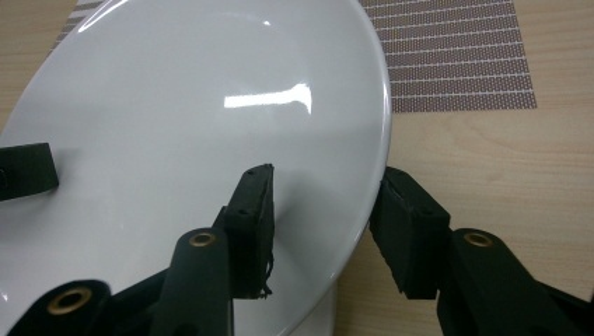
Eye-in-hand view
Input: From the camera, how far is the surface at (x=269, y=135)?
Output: 5.1 inches
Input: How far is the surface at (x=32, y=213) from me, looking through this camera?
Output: 5.7 inches
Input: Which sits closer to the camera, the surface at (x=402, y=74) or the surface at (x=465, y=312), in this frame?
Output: the surface at (x=465, y=312)
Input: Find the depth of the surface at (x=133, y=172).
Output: 5.9 inches
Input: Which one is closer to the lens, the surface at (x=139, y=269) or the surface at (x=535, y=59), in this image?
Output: the surface at (x=139, y=269)
